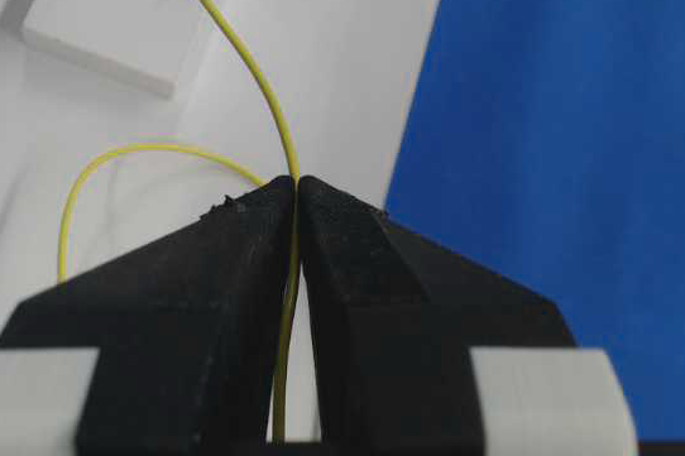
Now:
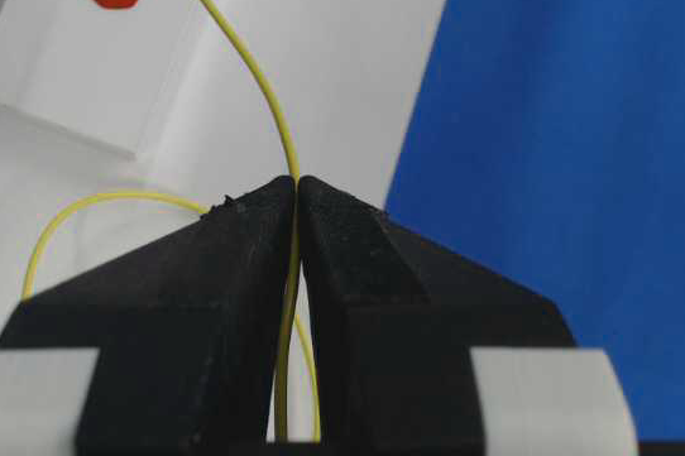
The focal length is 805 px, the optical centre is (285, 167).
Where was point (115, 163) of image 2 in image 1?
[153, 103]
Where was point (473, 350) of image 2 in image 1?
on the gripper
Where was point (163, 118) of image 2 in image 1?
[196, 65]
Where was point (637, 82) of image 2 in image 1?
[622, 49]
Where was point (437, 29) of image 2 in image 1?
out of view
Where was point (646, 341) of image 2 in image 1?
[649, 282]
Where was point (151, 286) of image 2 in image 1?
on the gripper
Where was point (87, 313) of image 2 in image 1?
on the gripper
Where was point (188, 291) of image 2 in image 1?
on the gripper
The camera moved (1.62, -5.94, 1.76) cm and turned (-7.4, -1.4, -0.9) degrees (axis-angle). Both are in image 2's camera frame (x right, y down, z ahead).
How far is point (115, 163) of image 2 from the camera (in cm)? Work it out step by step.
Same point in image 1: (153, 103)
Lens distortion: small
Without the rotation = (153, 103) rotated by (7.4, 1.4, 0.9) degrees = (173, -5)
Disparity in y = -5 − 163 = -168 px
Pixels from centre = -5 − 167 = -172 px
Depth = (focal length × move down − pixels from centre × move ahead) ÷ disparity = (805 × (-5.94) − (-172) × 1.76) ÷ (-168) = (-4781.7 − (-302.72)) ÷ (-168) = -4478.98 ÷ (-168) = 26.7 cm
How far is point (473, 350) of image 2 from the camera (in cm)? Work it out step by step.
Same point in image 1: it moves with the camera, so can't triangulate
Depth ≈ 7.1 cm
